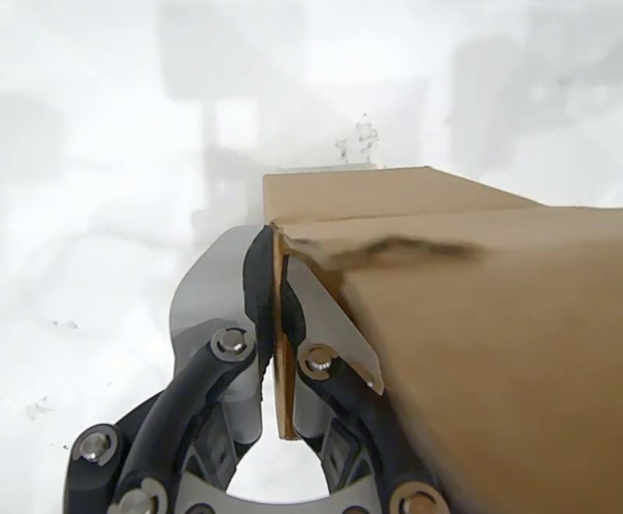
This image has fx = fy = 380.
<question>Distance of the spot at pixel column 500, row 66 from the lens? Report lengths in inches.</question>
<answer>Roughly 8.3 inches.</answer>
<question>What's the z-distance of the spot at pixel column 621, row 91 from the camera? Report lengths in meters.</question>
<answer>Estimated at 0.236 meters.</answer>
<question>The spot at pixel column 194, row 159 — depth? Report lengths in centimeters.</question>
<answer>Its depth is about 18.6 centimeters.</answer>
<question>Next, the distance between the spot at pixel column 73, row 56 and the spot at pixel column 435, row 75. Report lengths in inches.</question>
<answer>Close to 7.1 inches.</answer>
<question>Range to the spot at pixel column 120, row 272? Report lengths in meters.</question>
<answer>Looks like 0.195 meters.</answer>
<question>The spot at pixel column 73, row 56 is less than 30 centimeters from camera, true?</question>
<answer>yes</answer>
